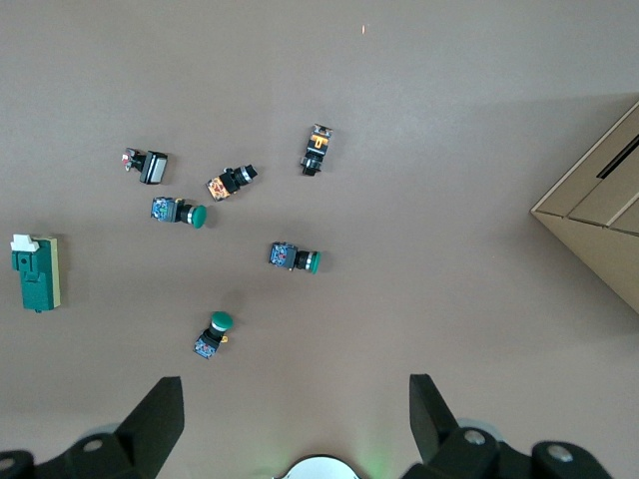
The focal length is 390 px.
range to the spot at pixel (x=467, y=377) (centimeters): 68.5
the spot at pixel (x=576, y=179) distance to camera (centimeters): 57.4
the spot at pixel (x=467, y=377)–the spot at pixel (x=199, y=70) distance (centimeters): 68.2
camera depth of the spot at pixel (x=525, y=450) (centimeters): 71.2
